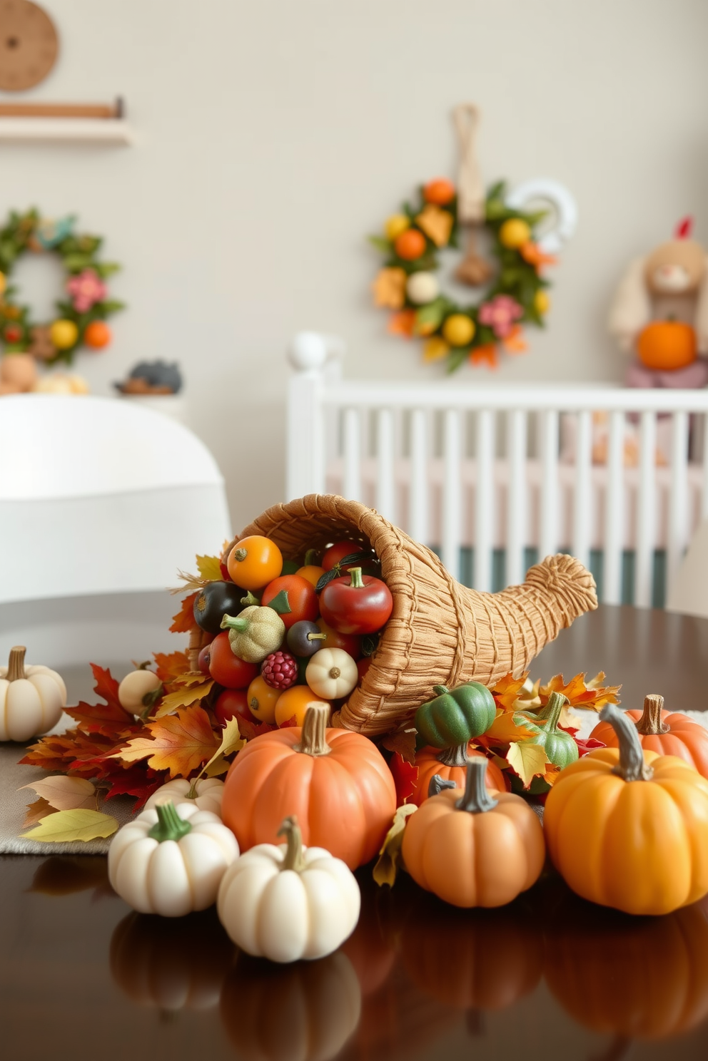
Q1. Give your best guess for how wide the green pumpkin @ (455, 714) is. (Unit: m)
A1. 0.054 m

Q2. 0.05 m: is the orange pumpkin @ (311, 789) wider than that? (Y/N)
A2. Y

Q3. I need the width of the white mini pumpkin @ (289, 900). (Unit: m)
A3. 0.081 m

